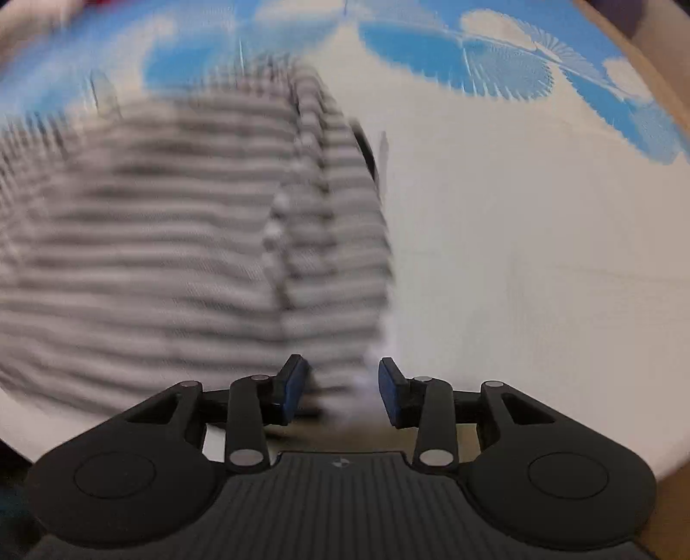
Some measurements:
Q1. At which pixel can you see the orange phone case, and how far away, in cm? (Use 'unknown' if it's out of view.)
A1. unknown

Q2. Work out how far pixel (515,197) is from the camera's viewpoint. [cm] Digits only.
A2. 23.4

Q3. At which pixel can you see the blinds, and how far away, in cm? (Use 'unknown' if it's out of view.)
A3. unknown

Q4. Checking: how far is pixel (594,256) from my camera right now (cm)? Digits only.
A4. 21.7

